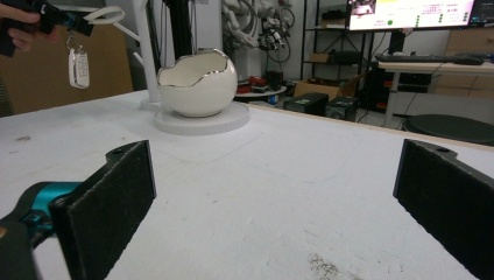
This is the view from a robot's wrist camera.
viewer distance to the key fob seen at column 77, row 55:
40.8 cm
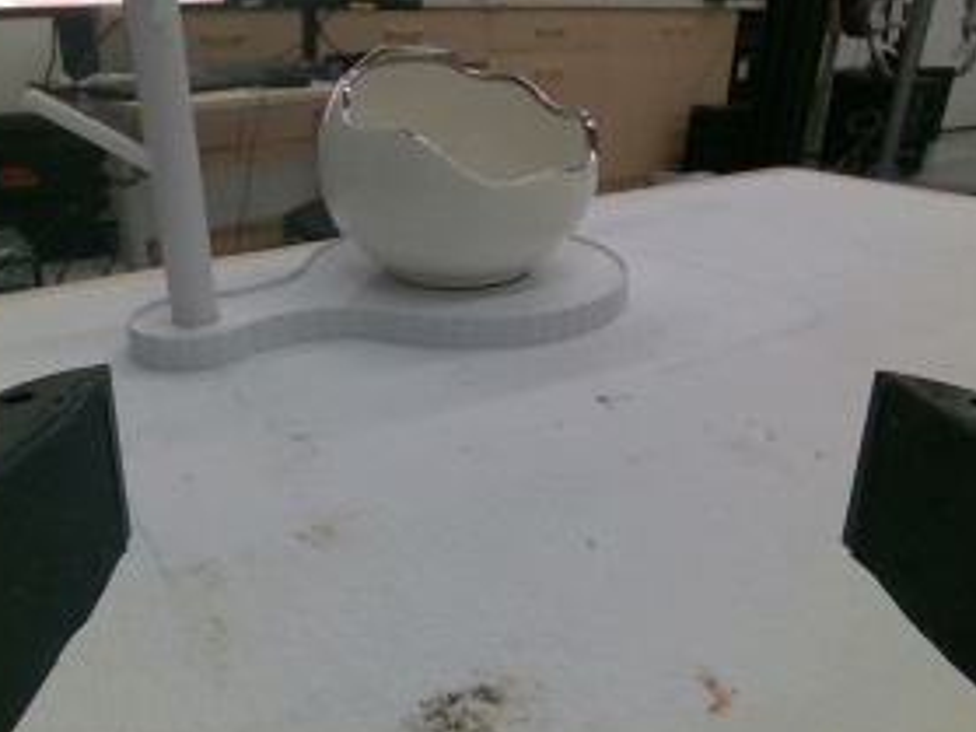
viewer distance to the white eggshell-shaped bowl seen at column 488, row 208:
32.4 cm
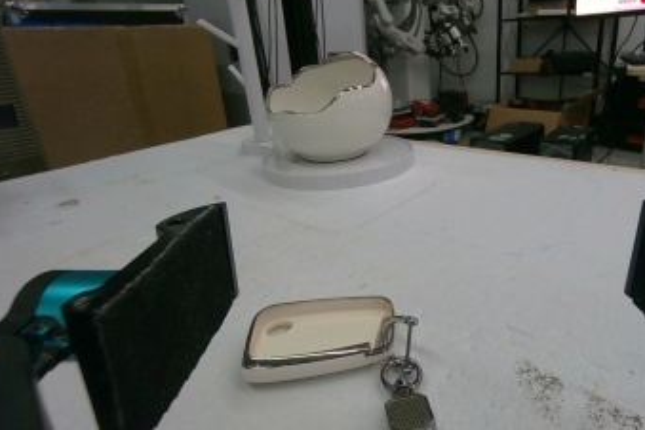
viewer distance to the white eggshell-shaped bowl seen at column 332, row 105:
38.5 cm
